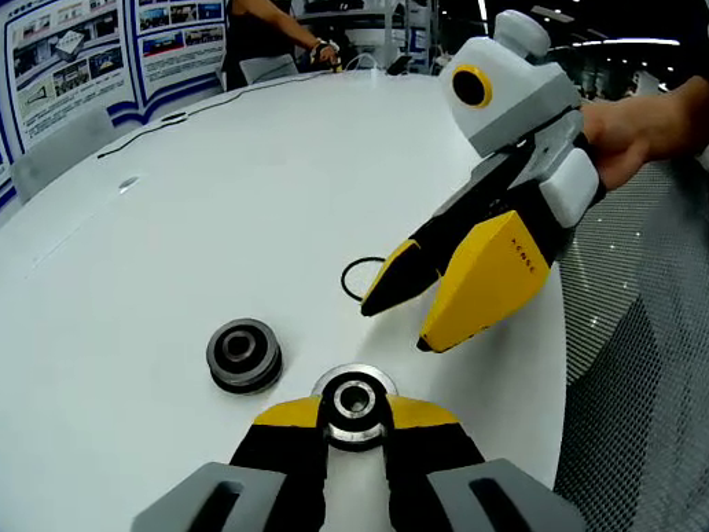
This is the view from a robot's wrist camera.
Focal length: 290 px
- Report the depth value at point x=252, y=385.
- Somewhere near 13.8 centimeters.
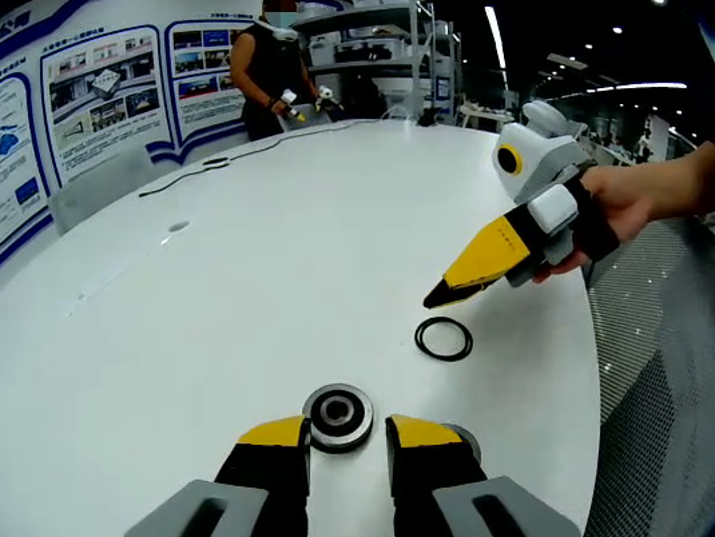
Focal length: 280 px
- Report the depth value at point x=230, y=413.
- Somewhere near 16.3 centimeters.
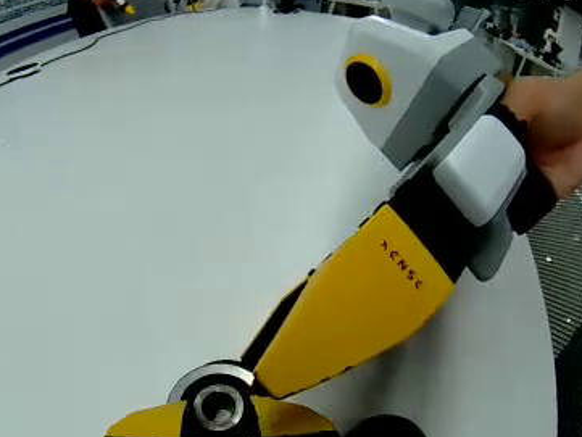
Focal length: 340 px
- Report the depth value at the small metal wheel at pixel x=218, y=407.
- Somewhere near 11.7 centimeters.
